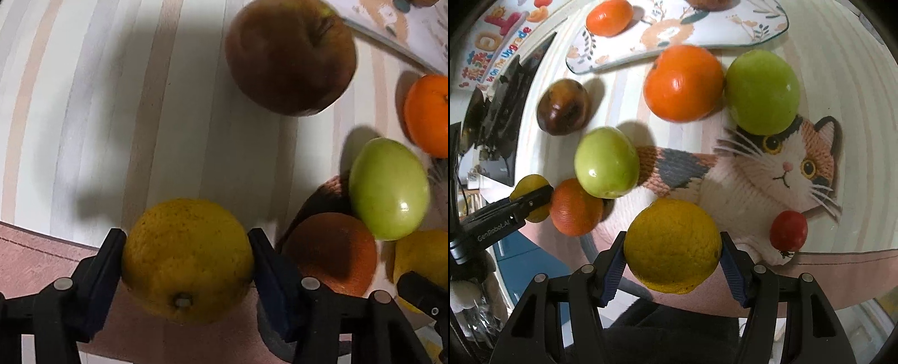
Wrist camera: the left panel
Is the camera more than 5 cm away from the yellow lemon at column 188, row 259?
Yes.

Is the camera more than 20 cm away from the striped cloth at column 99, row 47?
No.

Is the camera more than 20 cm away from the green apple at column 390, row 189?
No.

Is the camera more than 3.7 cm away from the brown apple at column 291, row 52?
Yes.

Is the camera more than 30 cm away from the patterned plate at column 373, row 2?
No.

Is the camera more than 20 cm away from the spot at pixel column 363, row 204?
No.

